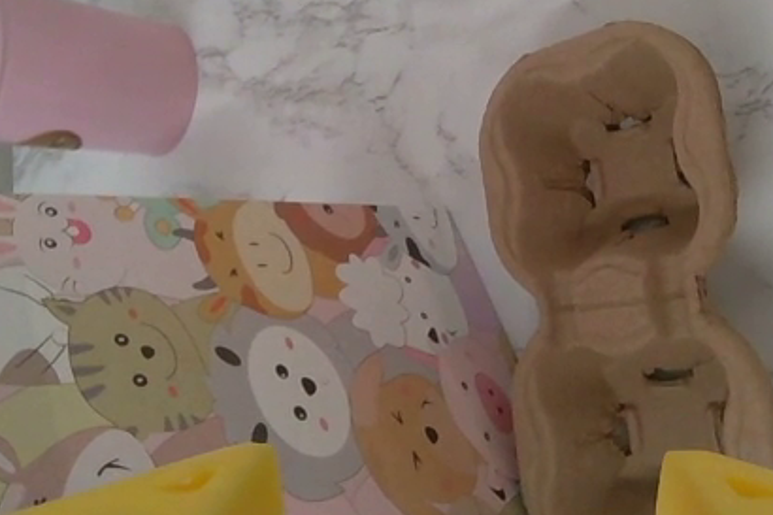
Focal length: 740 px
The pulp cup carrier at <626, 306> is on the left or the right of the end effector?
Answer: I'm going with right.
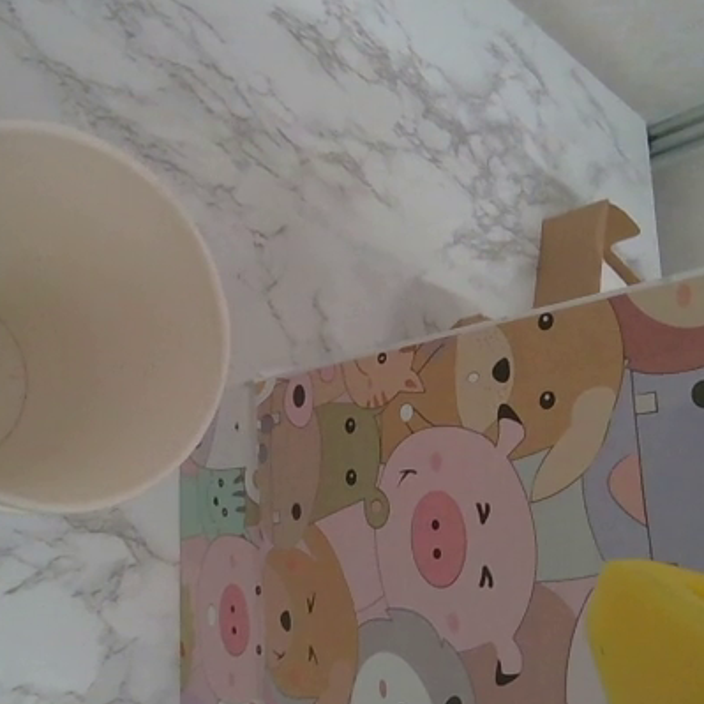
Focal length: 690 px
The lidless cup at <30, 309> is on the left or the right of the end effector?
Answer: I'm going with left.
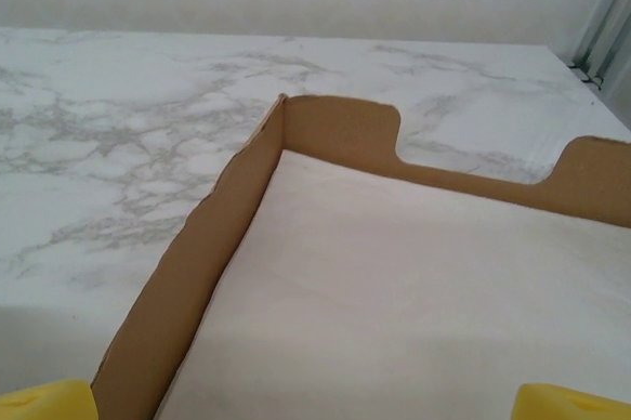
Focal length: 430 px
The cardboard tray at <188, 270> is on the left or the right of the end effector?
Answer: I'm going with left.
